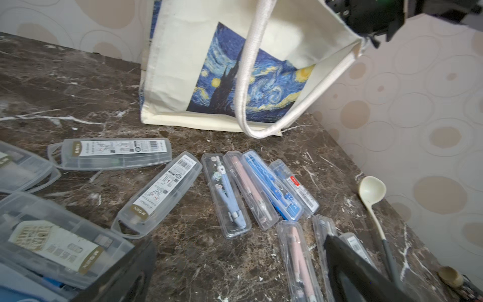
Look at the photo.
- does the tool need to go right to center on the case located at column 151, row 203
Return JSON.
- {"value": false}
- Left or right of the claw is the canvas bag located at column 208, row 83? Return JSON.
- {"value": "left"}
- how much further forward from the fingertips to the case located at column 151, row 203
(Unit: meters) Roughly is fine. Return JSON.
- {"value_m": 0.10}
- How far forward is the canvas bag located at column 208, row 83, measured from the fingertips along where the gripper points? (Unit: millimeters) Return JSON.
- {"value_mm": 211}
